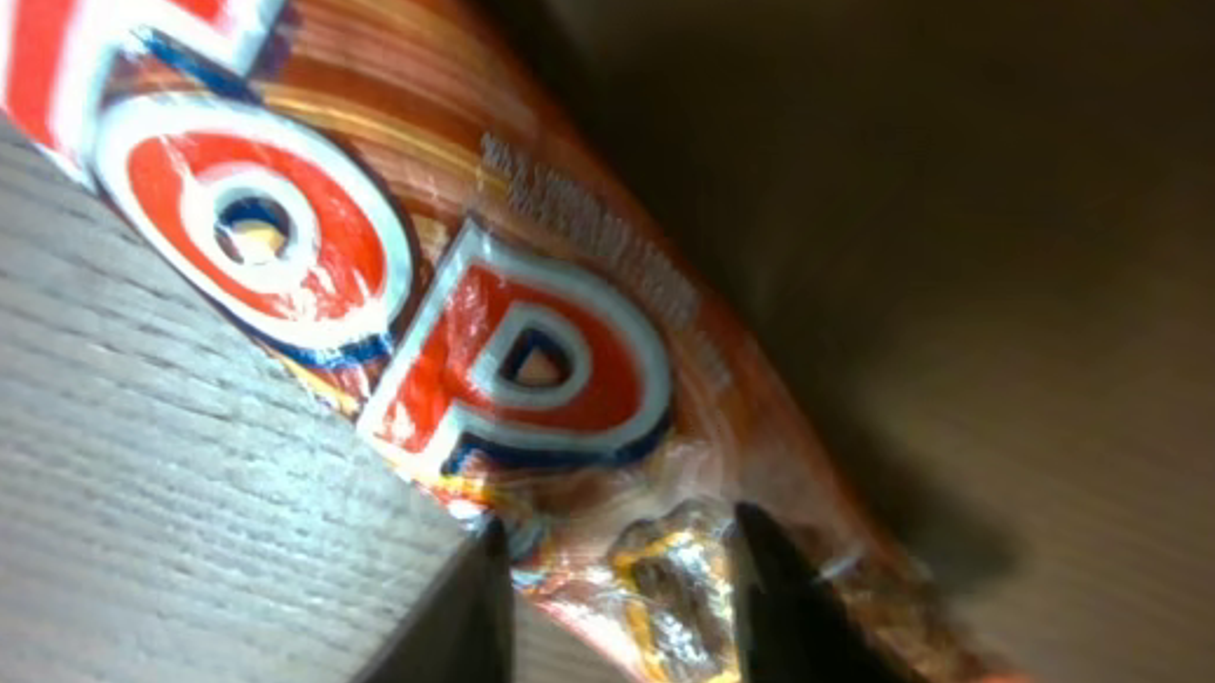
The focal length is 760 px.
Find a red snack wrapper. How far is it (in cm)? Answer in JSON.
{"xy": [219, 34], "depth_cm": 7.2}
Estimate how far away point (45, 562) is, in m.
0.12
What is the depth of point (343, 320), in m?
0.08
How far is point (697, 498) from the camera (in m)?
0.10
